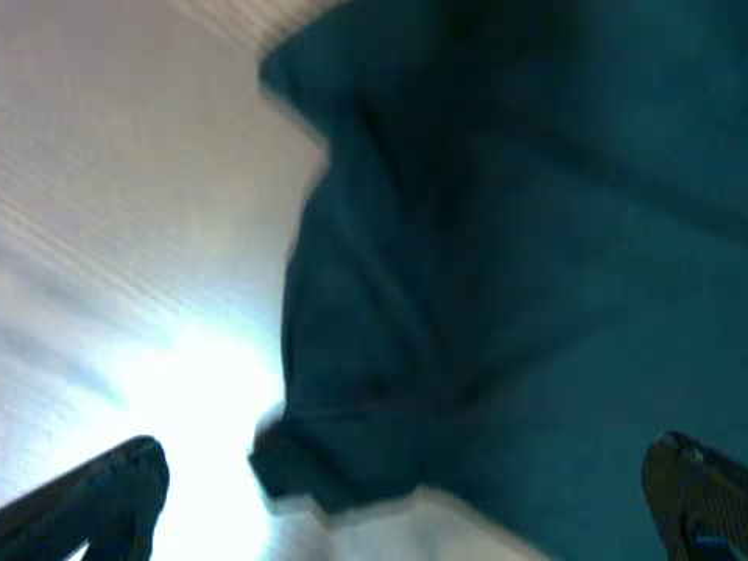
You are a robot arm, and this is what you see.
Does the end effector need a leftward or rightward shift to align with the dark cloth at (x=596, y=271)?
right
Would moving the gripper 60 centimeters in its pointing direction leave it still before the dark cloth at (x=596, y=271)?
no
